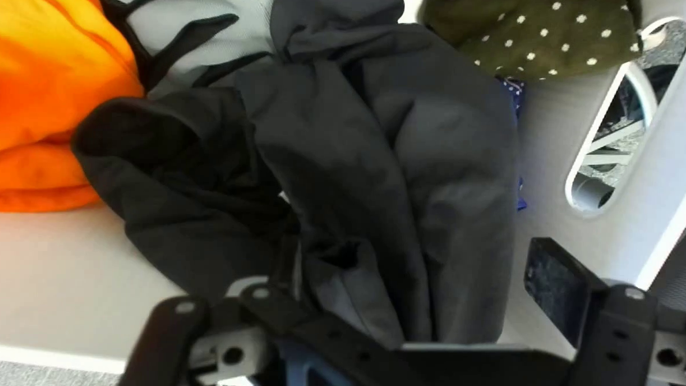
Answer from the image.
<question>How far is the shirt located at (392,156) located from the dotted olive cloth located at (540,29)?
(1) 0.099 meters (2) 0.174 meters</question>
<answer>1</answer>
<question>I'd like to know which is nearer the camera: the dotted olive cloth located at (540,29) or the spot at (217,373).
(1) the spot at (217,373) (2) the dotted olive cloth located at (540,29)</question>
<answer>1</answer>
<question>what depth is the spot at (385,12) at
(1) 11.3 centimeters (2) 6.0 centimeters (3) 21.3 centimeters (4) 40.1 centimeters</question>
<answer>3</answer>
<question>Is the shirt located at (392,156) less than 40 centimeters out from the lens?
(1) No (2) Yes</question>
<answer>2</answer>
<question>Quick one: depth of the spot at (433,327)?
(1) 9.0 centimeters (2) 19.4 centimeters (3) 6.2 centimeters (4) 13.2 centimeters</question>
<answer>2</answer>
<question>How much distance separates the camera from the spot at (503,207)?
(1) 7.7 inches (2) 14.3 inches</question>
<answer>1</answer>
